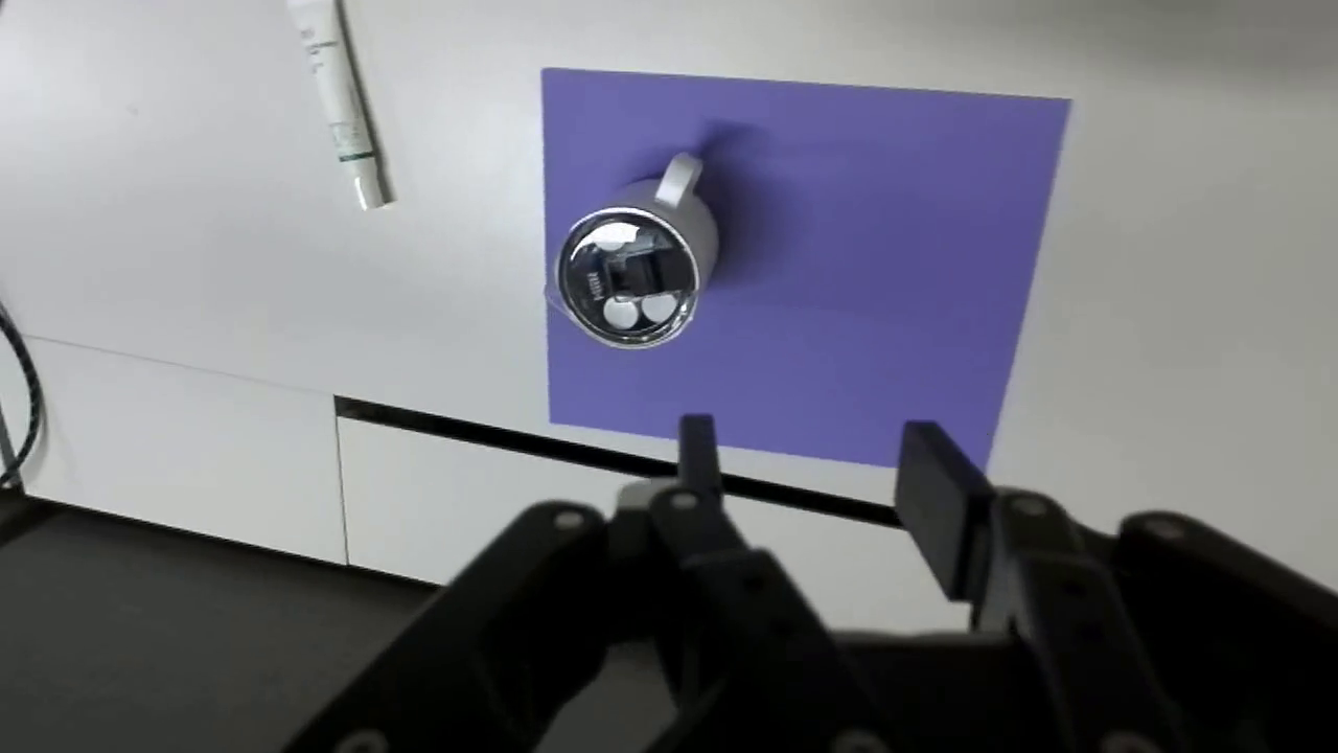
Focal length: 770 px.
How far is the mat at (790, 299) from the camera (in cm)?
53.4
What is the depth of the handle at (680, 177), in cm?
44.2
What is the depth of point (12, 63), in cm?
55.7
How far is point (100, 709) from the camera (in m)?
0.579
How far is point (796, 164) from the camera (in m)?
0.489
